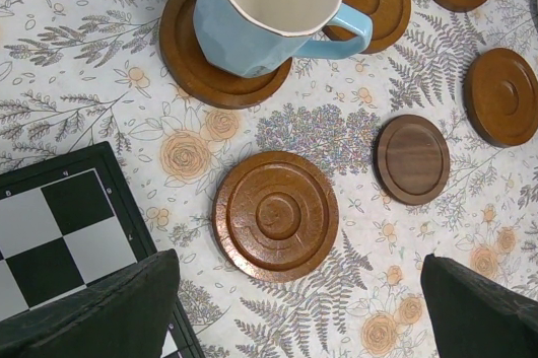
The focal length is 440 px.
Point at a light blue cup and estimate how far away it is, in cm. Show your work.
Location: (268, 4)
Endpoints: (194, 21), (371, 21)
Span in the image = 371 − 194 = 177 px
Actual span ≈ 11.9 cm
Depth = focal length × actual span ÷ span in the image = 440 × 11.9 ÷ 177 = 29.6 cm
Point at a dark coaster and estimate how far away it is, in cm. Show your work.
Location: (277, 207)
Endpoints: (276, 152), (276, 281)
Span in the image = 281 − 152 = 129 px
Actual span ≈ 10.7 cm
Depth = focal length × actual span ÷ span in the image = 440 × 10.7 ÷ 129 = 36.5 cm
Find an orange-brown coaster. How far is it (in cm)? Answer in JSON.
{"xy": [228, 91], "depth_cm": 35.2}
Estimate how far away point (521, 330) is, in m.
0.087
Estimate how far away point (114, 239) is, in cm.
30.3
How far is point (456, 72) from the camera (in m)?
0.464
